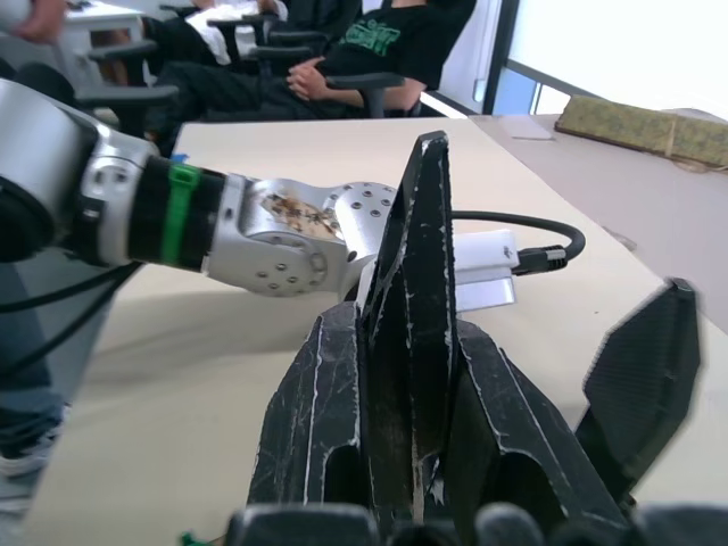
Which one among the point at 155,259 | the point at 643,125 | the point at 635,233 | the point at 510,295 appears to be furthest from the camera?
the point at 643,125

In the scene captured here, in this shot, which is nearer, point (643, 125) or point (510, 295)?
point (510, 295)

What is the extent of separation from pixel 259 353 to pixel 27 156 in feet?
0.48

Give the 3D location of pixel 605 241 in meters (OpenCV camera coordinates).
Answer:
(0.201, -0.024, 0.374)

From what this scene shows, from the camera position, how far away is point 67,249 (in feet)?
0.70

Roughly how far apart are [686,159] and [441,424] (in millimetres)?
618

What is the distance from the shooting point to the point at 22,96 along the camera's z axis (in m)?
0.19

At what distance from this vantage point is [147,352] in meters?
0.26

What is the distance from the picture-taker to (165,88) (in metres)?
1.11

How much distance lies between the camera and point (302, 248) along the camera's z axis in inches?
8.80

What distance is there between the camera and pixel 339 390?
6.2 centimetres

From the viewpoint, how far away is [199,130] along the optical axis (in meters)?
0.56

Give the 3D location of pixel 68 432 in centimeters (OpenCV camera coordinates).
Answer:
(-14.1, 7.7, 21.0)

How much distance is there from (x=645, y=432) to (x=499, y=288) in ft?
0.24

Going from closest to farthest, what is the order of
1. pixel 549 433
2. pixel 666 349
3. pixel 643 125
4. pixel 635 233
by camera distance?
pixel 549 433 < pixel 666 349 < pixel 635 233 < pixel 643 125

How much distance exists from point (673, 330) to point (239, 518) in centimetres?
9.8

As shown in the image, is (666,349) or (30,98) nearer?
(666,349)

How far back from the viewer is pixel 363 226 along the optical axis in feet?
0.75

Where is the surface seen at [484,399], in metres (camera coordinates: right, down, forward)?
(0.017, 0.018, 0.063)

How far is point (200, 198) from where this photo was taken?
21.7cm

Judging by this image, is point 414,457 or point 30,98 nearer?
point 414,457

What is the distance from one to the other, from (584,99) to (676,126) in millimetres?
115

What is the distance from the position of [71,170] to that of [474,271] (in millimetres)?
183
